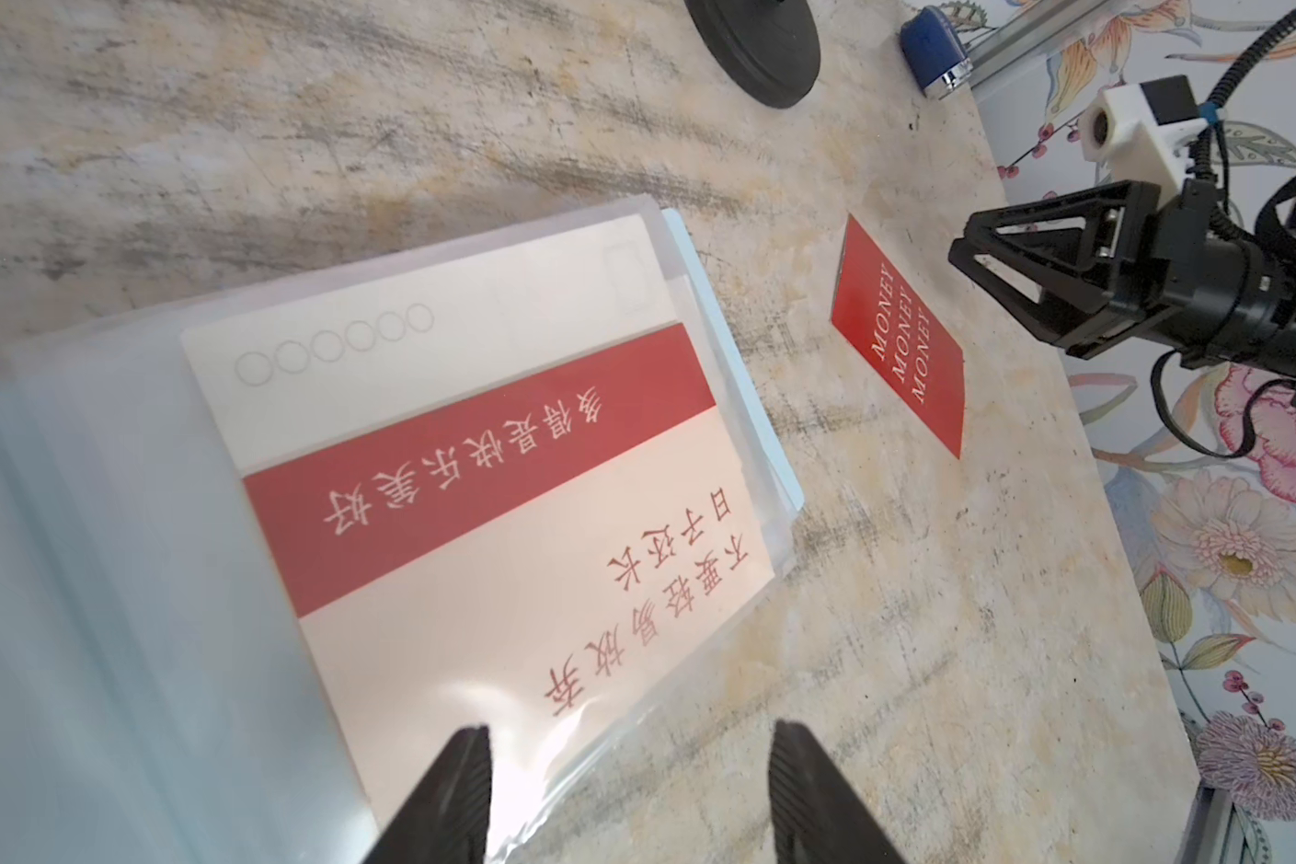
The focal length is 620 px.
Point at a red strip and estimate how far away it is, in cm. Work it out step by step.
Position in the image: (647, 378)
Opposite edges: (270, 548), (703, 374)
Apparent size = √((703 − 270)² + (548 − 374)²) = 467 px
Physical size ≈ 13.9 cm
Distance from the camera = focal length × physical size / apparent size = 620 × 13.9 / 467 = 18.5 cm
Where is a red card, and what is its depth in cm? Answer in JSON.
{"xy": [886, 321], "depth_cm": 39.2}
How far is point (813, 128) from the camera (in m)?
0.401
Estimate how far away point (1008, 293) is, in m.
0.376
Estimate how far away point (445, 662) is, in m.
0.146
